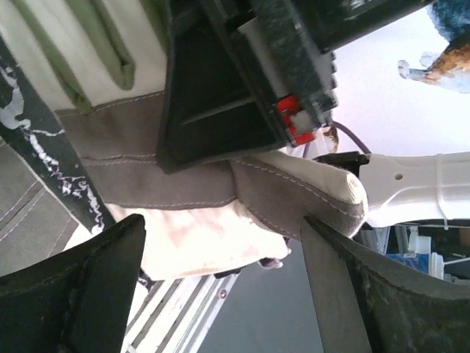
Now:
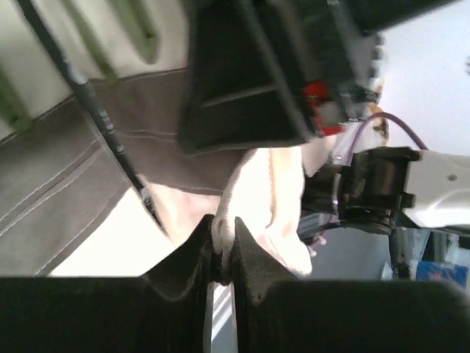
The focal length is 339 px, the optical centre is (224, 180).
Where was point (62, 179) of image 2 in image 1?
[0, 229]
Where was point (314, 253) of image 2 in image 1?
[280, 263]
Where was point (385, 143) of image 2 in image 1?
[335, 148]
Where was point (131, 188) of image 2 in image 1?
[79, 226]
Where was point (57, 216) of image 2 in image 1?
out of view
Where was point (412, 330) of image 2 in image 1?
on the gripper
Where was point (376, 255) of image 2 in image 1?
hidden
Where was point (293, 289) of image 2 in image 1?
on the gripper
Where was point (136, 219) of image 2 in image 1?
hidden
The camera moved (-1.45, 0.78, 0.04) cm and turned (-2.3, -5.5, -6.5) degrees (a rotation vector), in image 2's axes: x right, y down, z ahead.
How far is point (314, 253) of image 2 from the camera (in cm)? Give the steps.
Same point in image 1: (280, 263)
Lens distortion: small
Without the rotation = (280, 263) rotated by (2.3, 5.5, 6.5) degrees = (304, 258)
Shift in x = 304 - 314 = -10 px
Pixels from centre = 304 - 224 = 80 px
Depth = (focal length · move right - pixels from centre · move ahead) / shift = (339 · (-1.45) - 80 · 0.04) / (-10) = (-491.55 - 3.2) / (-10) = -494.75 / (-10) = 49.5 cm
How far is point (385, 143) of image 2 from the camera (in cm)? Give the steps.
Same point in image 1: (335, 148)
Lens distortion: small
Without the rotation = (335, 148) rotated by (2.3, 5.5, 6.5) degrees = (377, 148)
Shift in x = 377 - 385 = -8 px, too small to triangulate
Depth ≈ 66.0 cm
